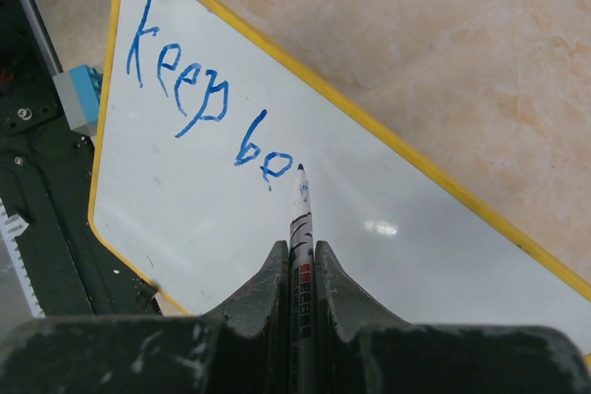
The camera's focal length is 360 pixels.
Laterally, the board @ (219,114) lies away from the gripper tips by 5.7 cm left.
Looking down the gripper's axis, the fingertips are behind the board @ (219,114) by 10.6 cm.
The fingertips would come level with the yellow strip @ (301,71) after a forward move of 9.3 cm.
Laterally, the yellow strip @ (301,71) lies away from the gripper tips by 0.3 cm left.
